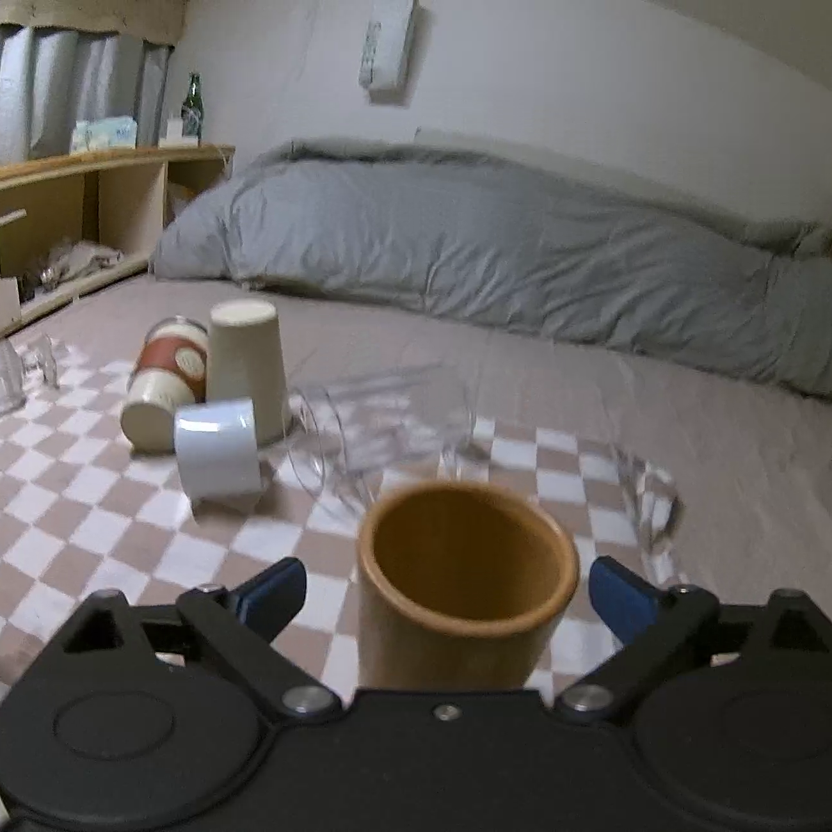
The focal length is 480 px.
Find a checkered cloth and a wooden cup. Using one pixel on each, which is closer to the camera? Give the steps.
Checkered cloth: pixel (63, 515), depth ≈ 25.3 cm
Wooden cup: pixel (468, 573), depth ≈ 17.6 cm
Compare the depths: 17.6 < 25.3
Closer: wooden cup
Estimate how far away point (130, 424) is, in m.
0.312
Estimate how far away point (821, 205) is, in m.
1.043
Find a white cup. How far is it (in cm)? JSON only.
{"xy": [216, 437], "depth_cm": 27.5}
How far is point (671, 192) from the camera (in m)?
1.099
